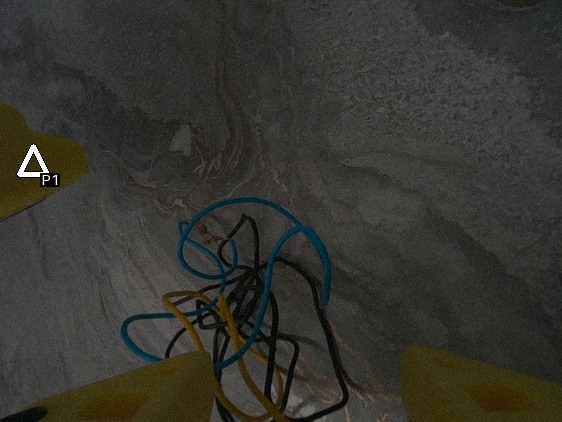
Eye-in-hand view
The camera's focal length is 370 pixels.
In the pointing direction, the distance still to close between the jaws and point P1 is 3.8 inches.
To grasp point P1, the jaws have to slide left.
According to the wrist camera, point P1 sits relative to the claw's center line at 1.1 inches up.
